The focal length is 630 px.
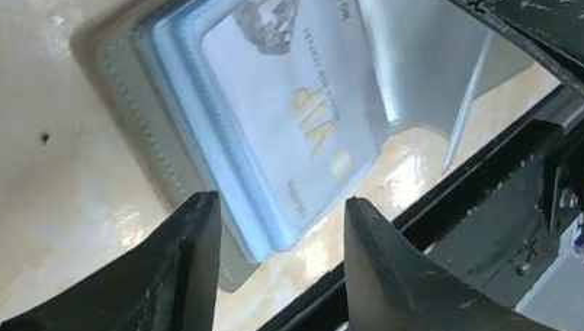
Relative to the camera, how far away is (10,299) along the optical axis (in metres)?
0.160

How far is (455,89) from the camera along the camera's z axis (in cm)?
21.3

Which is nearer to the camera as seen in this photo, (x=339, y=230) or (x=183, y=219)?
(x=183, y=219)

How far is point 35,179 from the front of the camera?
153 mm

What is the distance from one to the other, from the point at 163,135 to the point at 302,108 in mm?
45

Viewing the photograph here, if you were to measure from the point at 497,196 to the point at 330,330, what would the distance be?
0.442ft

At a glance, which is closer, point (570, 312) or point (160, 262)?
point (160, 262)

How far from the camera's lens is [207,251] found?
0.119 metres

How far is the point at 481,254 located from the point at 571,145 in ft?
0.322

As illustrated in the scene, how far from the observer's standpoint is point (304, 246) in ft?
0.797

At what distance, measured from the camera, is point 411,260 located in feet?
0.337

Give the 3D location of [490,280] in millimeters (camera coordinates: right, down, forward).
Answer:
(118, 69, 381)

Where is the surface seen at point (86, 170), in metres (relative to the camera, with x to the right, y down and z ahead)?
(-0.054, 0.001, 0.163)

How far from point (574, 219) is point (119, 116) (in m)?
0.396

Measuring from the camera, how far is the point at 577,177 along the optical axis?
412 mm

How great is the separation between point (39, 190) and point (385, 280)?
9.9 centimetres

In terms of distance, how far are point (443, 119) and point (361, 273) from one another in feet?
0.410

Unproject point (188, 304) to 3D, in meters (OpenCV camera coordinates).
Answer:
(-0.016, 0.021, 0.096)

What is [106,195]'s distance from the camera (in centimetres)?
17.0

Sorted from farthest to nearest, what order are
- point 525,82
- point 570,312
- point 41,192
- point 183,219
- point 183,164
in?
point 570,312, point 525,82, point 183,164, point 41,192, point 183,219

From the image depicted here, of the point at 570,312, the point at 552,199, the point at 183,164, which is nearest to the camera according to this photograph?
the point at 183,164

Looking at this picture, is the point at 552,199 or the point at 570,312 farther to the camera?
the point at 570,312

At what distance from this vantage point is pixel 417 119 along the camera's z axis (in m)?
0.227
